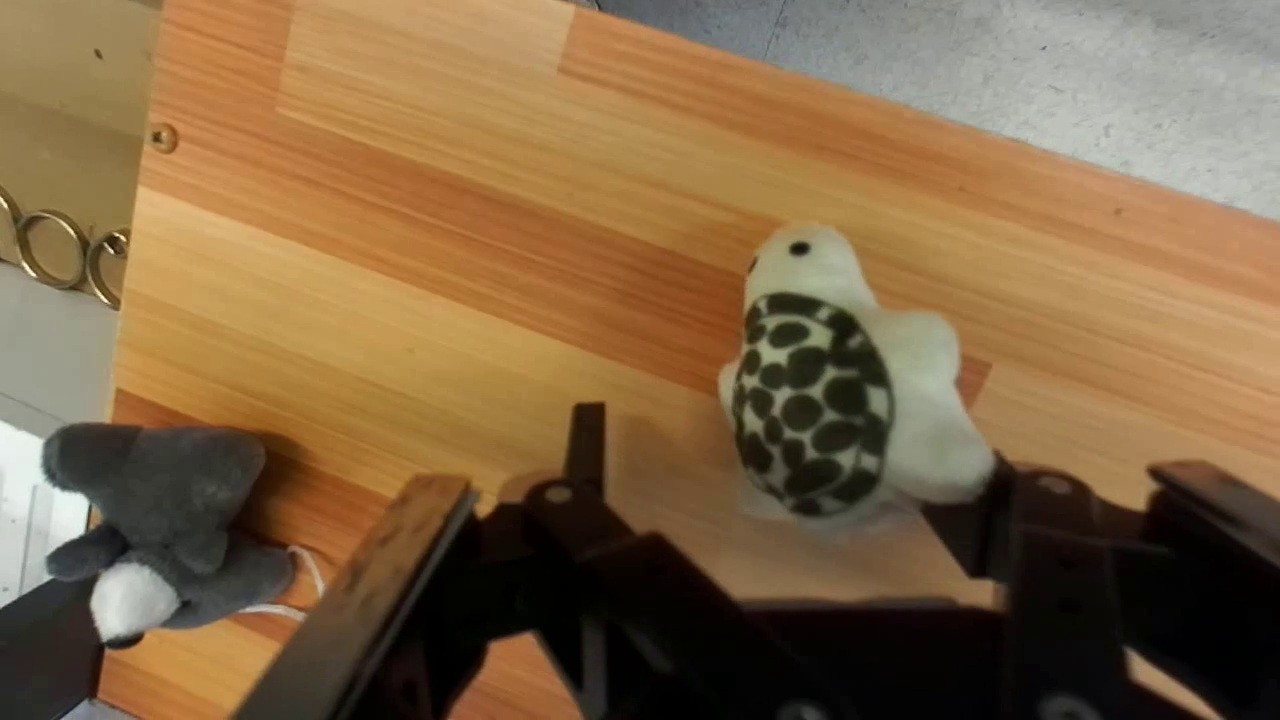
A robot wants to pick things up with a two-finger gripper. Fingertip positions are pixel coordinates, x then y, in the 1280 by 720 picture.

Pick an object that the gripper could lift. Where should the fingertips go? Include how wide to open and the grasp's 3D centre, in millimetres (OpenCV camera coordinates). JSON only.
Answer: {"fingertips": [[108, 362], [266, 641]], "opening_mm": 89, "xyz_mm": [-125, 40, 205]}

